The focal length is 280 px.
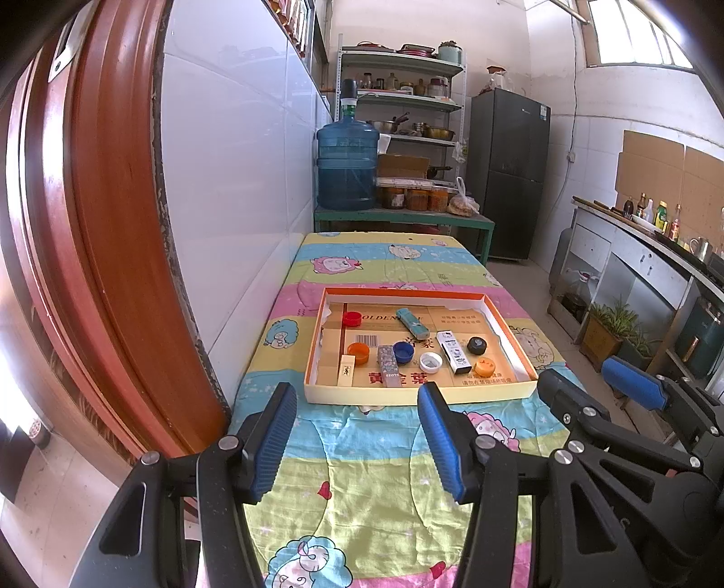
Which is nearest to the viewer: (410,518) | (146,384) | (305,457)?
(146,384)

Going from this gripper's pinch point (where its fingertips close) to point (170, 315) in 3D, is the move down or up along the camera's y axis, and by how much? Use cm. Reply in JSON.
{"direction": "up", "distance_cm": 3.5}

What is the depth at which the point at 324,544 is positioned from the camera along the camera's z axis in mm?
177

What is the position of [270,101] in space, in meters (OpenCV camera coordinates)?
(-0.159, -0.388, 0.374)

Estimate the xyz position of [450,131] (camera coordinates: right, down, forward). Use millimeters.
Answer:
(717, -1441, 1742)

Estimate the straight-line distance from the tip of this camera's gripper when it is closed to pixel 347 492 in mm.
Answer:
160

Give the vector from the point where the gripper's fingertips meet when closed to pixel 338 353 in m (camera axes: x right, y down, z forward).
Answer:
(-0.027, 0.018, 0.250)

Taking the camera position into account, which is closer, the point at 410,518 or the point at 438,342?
the point at 410,518

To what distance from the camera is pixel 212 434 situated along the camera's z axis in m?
0.257

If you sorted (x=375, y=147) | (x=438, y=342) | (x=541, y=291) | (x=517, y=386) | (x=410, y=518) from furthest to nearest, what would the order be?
(x=541, y=291) → (x=375, y=147) → (x=438, y=342) → (x=517, y=386) → (x=410, y=518)

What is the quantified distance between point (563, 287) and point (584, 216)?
479 millimetres

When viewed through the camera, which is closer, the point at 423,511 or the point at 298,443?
the point at 423,511

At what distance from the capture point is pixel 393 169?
3.728ft

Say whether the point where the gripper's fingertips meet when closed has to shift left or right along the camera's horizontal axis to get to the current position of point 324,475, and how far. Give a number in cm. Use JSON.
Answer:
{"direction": "left", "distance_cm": 3.3}

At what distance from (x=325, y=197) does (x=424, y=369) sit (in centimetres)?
98.0

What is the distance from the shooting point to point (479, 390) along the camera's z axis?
0.988ft

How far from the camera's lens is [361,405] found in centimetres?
31.6

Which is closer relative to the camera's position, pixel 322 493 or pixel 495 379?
pixel 322 493

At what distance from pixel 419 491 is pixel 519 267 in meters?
2.364

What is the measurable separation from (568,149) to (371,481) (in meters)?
2.587

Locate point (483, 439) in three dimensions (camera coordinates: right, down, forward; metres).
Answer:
(0.038, 0.038, 0.074)

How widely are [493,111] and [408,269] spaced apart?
1851 millimetres

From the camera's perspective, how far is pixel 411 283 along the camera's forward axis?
576mm

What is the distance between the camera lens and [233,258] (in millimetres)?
325

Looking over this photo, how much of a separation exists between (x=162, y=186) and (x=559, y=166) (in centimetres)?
262.8

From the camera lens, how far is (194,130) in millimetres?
185

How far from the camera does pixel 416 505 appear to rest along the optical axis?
0.213m
